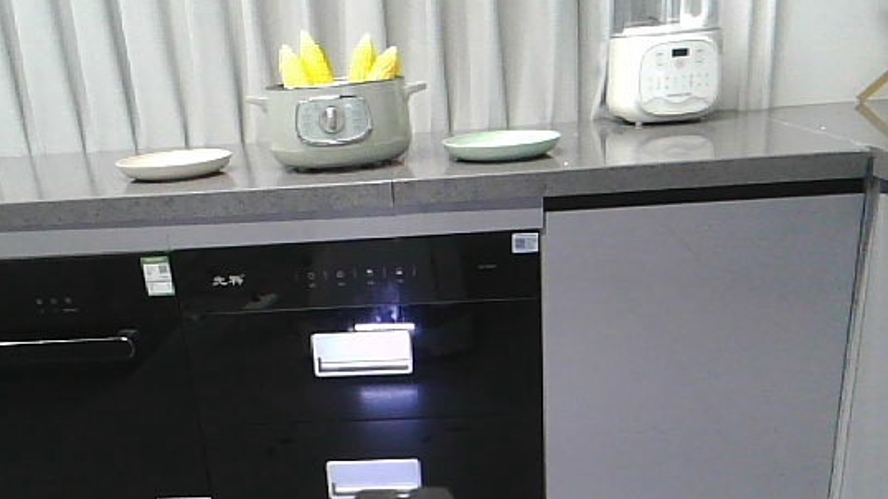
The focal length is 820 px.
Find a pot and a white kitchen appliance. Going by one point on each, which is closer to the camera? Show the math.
Pot: at (344, 123), depth: about 138.5 cm
White kitchen appliance: at (662, 65), depth: about 156.7 cm
Compare the depths: 138.5 < 156.7
Closer: pot
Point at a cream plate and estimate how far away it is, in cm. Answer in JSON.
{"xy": [175, 164], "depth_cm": 134.7}
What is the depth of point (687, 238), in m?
1.239
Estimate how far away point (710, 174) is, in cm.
120.7
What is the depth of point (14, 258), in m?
1.306
